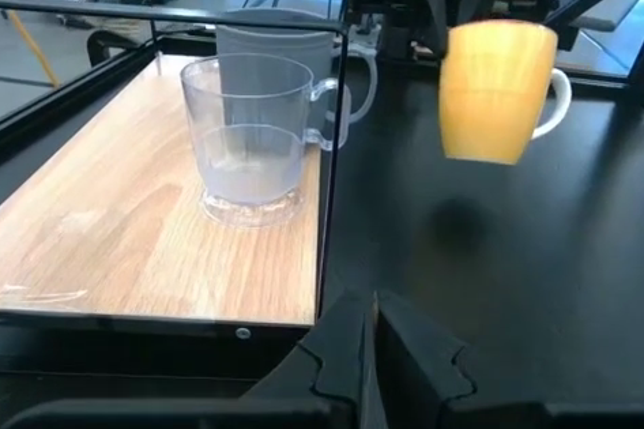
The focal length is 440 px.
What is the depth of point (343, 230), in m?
0.334
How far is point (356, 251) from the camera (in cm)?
31.3
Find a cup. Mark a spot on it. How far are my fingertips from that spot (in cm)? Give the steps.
Where the fingertips would meet: pixel (369, 312), depth: about 11.0 cm
Cup: pixel (498, 74), depth: about 32.3 cm
Ahead = object depth - fingertip depth = 32.3 - 11.0 = 21.3 cm
Right of the fingertips: about 11.5 cm
Down from the fingertips: about -13.8 cm
Total distance = sqrt(ahead^2 + right^2 + down^2) = sqrt(21.3^2 + 11.5^2 + (-13.8)^2) = 27.9 cm
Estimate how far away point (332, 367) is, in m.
0.067
